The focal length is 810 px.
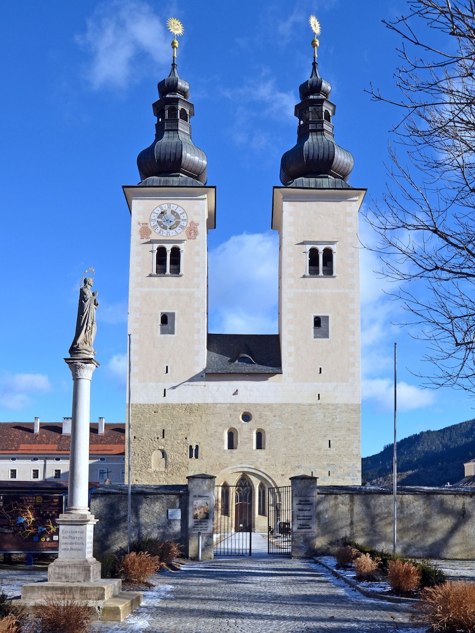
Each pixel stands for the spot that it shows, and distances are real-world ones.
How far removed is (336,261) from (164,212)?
26.4ft

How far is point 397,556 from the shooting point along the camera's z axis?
597 inches

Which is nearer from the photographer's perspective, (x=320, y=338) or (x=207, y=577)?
(x=207, y=577)

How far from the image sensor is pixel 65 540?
11.7 meters

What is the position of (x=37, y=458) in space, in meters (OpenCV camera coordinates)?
(-14.45, 10.28, 58.12)

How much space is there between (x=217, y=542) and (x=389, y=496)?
6859 mm

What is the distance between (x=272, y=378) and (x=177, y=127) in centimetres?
1280

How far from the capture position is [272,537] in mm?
27844

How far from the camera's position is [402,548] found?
20328 millimetres

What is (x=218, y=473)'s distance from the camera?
34.1 metres

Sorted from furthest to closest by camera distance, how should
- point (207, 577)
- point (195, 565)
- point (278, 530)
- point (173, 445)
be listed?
point (173, 445)
point (278, 530)
point (195, 565)
point (207, 577)

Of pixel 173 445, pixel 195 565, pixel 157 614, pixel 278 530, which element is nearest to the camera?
pixel 157 614

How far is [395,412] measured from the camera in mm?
20328

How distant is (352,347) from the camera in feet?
115

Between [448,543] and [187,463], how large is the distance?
50.5ft

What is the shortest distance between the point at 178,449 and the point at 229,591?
20.8 m

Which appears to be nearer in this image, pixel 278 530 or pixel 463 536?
pixel 463 536

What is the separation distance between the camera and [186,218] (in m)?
36.3

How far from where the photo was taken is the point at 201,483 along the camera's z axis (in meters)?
20.6

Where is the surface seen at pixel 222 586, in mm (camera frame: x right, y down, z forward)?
(-256, 4761, 14203)

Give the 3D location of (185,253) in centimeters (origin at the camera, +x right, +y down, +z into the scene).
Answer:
(-232, -283, 3594)

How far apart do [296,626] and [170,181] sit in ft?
95.2

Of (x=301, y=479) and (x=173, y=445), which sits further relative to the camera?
(x=173, y=445)
